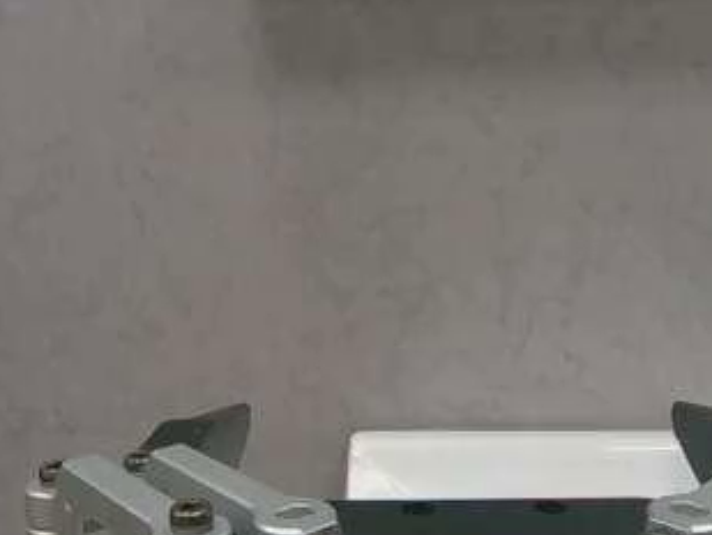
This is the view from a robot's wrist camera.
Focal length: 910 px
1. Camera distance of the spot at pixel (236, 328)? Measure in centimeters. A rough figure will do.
63 centimeters.
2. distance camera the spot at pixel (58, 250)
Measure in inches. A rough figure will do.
25 inches.
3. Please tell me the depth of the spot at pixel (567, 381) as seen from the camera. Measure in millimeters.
615 millimeters.
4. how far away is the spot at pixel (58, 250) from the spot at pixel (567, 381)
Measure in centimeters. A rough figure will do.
36 centimeters.
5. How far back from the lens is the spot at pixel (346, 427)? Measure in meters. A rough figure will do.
0.64 meters.
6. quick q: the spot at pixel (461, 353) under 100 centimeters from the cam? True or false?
True.
